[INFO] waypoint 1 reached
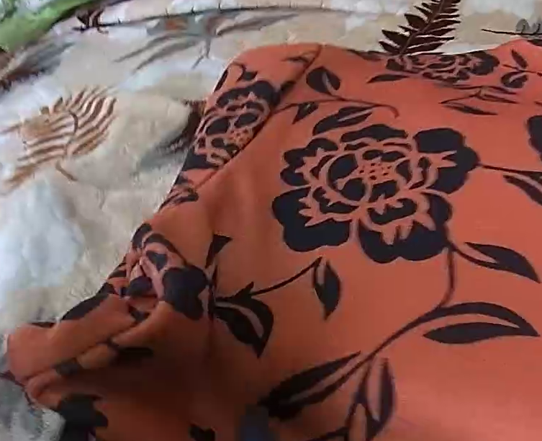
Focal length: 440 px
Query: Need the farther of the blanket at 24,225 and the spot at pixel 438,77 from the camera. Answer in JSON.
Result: {"answer": "blanket at 24,225"}
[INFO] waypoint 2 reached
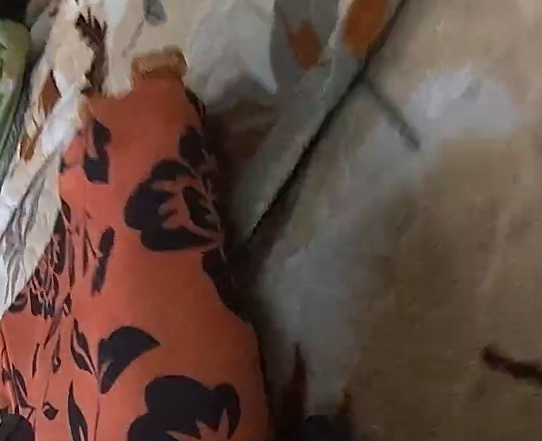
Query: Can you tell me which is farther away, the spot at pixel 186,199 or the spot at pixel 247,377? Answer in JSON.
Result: {"answer": "spot at pixel 186,199"}
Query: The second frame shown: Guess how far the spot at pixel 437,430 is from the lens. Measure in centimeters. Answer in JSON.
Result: {"answer_cm": 9.7}
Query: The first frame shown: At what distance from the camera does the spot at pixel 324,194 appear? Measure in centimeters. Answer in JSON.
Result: {"answer_cm": 16.2}
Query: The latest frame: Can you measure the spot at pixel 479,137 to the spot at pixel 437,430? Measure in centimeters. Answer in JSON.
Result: {"answer_cm": 7.3}
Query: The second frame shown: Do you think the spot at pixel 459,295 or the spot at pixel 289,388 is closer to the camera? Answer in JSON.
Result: {"answer": "spot at pixel 459,295"}
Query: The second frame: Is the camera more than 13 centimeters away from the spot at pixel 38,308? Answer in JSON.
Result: {"answer": true}
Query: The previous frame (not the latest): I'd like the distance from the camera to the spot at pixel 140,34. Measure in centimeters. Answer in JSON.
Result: {"answer_cm": 43.9}
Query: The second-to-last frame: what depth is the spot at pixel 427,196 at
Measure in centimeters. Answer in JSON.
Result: {"answer_cm": 14.9}
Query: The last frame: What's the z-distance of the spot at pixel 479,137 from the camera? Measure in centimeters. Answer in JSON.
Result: {"answer_cm": 10.5}
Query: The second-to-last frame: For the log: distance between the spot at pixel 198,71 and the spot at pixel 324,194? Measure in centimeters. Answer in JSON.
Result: {"answer_cm": 22.7}
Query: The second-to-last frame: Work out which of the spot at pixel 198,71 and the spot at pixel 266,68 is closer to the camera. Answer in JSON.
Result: {"answer": "spot at pixel 266,68"}
